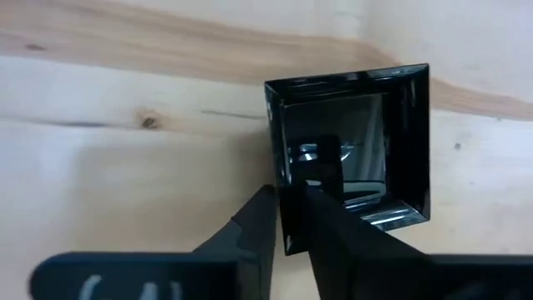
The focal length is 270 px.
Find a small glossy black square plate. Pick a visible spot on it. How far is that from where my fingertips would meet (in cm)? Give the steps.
Where the fingertips would meet: pixel (293, 199), depth: about 11.0 cm
Small glossy black square plate: pixel (348, 117), depth: about 10.8 cm
Forward = object depth - fingertip depth = 10.8 - 11.0 = -0.2 cm
Right of the fingertips: about 2.2 cm
Down from the fingertips: about -3.3 cm
Straight-line distance = sqrt(forward^2 + right^2 + down^2) = sqrt((-0.2)^2 + 2.2^2 + (-3.3)^2) = 4.0 cm
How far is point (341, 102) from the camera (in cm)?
10.6
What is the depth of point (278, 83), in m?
0.089
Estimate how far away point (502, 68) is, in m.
0.138
